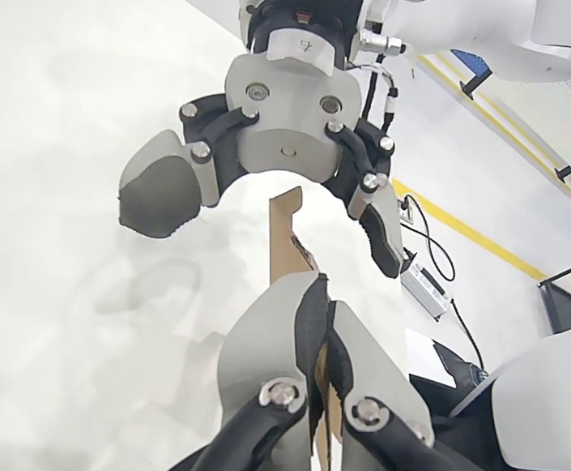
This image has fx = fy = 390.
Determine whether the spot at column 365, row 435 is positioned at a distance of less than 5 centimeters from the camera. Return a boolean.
false

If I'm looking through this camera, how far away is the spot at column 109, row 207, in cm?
37 centimeters

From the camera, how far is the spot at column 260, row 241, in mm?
446 millimeters

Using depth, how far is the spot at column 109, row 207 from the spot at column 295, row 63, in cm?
23 centimeters

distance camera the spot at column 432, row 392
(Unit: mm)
781 millimeters

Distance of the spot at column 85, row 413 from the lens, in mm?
264 millimeters

